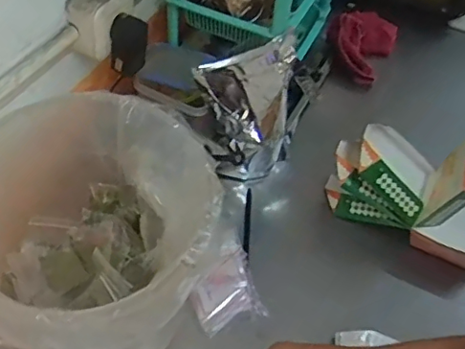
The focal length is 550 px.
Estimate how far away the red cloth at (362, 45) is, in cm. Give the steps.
Edge pixels: (387, 20), (352, 80)
Real size ~ 13.3 cm
Size in pixels = sqrt((387 - 352)**2 + (80 - 20)**2) = 69 px
Depth = focal length * real size / size in pixels = 550 * 13.3 / 69 = 106.0 cm
